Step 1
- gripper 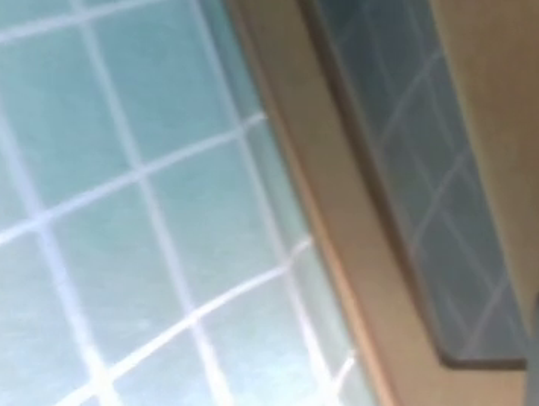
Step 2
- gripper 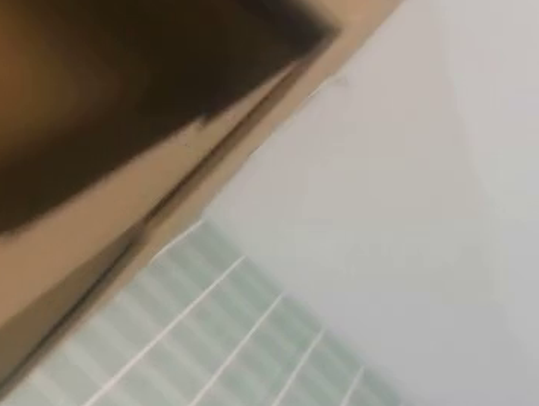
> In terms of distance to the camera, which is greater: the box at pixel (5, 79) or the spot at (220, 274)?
spot at (220, 274)
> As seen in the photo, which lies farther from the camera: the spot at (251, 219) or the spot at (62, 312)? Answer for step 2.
spot at (251, 219)
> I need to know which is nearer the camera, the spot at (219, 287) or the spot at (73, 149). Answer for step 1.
spot at (73, 149)
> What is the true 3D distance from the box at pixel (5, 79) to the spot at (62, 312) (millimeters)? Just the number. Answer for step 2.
121
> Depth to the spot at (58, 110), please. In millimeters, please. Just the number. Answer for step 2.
457
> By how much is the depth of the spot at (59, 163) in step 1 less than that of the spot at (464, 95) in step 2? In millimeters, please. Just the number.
412
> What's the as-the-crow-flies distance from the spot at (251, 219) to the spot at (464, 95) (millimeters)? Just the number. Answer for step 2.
221
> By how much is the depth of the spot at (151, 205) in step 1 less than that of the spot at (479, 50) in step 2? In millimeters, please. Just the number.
369
